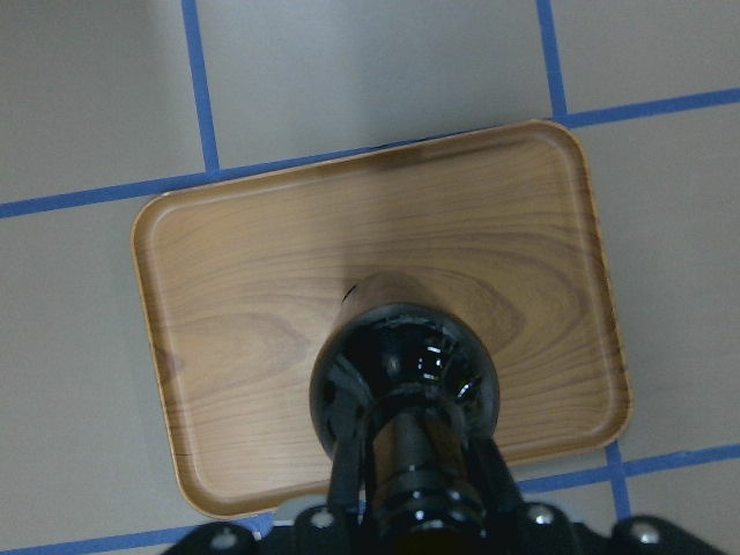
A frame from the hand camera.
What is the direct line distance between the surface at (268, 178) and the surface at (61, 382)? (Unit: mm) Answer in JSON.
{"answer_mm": 204}
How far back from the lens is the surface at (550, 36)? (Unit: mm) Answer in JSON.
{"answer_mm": 371}
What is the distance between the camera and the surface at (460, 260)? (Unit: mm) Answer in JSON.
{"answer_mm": 369}
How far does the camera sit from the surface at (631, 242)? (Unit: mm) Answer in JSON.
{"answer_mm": 370}
